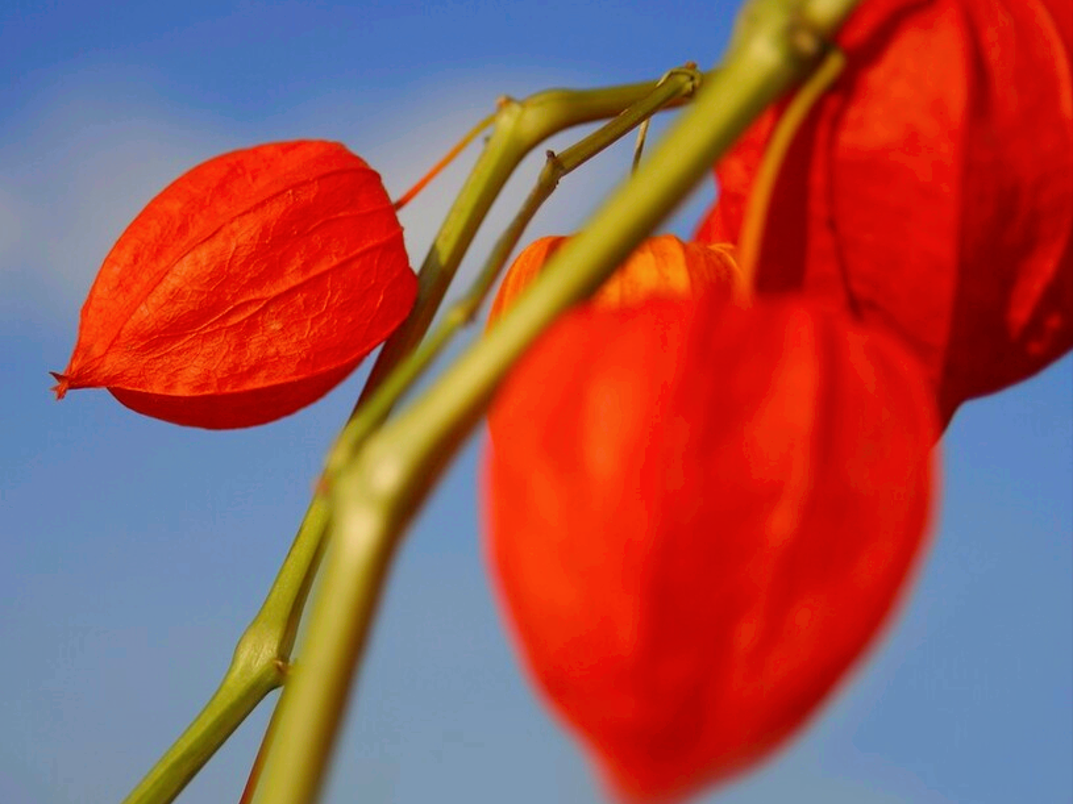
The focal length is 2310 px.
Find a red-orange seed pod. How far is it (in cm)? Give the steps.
Pixel: (701, 524)
Edges: (611, 784), (786, 300)
Size in pixels = sqrt((786 - 611)**2 + (784 - 300)**2) = 515 px
Actual size ~ 4.9 cm
Depth = focal length * actual size / size in pixels = 2310 * 4.9 / 515 = 22.0 cm
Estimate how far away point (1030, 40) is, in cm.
27.6
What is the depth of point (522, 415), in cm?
22.0
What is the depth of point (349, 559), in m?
0.209
